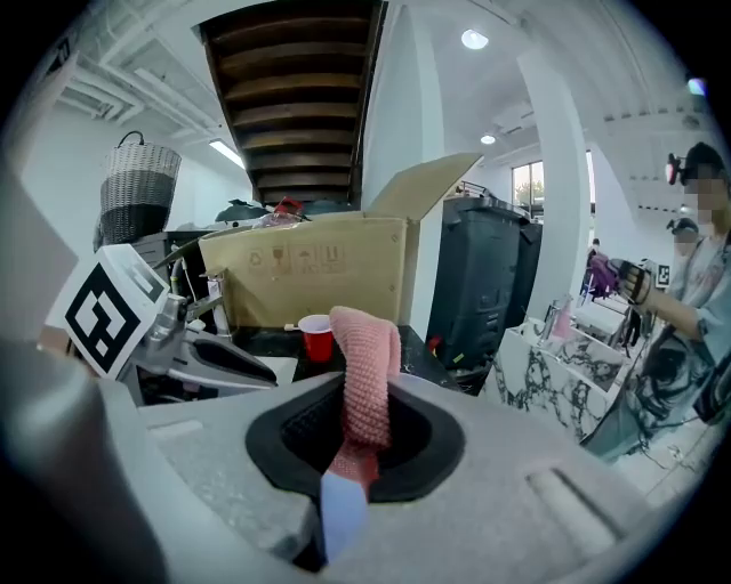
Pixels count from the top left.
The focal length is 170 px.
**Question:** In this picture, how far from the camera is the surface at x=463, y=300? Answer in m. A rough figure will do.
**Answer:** 0.79 meters

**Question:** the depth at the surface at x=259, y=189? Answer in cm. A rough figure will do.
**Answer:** 191 centimeters

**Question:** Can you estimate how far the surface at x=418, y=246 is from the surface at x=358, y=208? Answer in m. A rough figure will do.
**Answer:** 1.88 meters

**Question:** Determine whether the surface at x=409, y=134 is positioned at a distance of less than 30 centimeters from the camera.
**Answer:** no

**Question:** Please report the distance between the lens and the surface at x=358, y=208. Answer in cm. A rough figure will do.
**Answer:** 224 centimeters

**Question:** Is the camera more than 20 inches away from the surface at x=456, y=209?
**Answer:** yes

